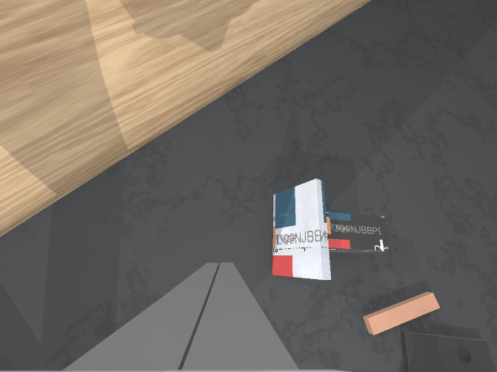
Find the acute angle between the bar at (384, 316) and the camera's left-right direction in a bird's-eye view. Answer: 15°
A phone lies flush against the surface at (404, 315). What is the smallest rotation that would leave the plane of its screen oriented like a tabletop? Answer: 0°
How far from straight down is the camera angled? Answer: 21°
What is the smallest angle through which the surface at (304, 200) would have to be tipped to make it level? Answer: 65°
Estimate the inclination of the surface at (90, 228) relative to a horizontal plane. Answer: 0°
